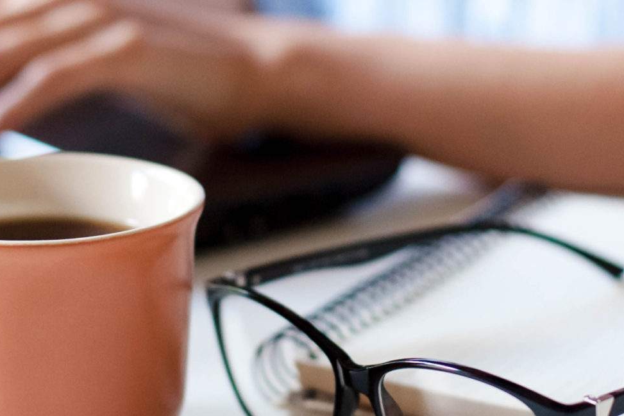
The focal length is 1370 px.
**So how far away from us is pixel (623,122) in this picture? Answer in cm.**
approximately 59.9 cm

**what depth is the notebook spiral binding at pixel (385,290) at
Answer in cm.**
approximately 39.1 cm

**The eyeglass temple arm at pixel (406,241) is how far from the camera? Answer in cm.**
approximately 40.3 cm

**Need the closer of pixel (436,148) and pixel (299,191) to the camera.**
pixel (299,191)

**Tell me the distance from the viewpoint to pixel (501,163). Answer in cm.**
approximately 59.8 cm

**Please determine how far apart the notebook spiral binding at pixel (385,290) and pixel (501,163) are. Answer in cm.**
approximately 22.5 cm

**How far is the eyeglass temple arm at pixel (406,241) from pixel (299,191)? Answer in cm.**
approximately 10.0 cm

